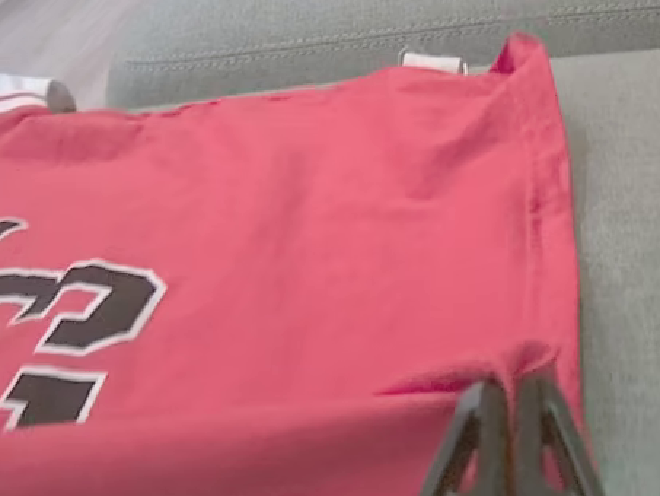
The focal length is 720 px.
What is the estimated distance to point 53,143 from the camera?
1.180 feet

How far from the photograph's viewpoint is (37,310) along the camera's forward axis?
0.258 metres

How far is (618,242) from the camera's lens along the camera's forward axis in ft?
0.719

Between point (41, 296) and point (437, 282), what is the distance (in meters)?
0.133

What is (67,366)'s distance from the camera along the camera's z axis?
0.754 feet

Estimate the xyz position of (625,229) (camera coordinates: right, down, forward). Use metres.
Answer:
(0.096, -0.007, 0.224)

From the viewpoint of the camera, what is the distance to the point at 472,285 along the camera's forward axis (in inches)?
8.27

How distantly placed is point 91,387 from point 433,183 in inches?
4.99

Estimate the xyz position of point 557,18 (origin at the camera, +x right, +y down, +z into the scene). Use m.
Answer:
(0.149, -0.153, 0.476)

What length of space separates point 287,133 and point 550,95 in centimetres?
10.9

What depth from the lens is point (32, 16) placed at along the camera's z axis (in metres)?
1.895

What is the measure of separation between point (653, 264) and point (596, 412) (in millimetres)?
60

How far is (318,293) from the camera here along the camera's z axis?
0.746 ft

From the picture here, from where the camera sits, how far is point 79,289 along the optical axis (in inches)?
10.23

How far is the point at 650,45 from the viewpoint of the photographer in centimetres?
46.0

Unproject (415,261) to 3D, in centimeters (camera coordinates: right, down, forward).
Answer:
(2.7, 0.4, 22.6)
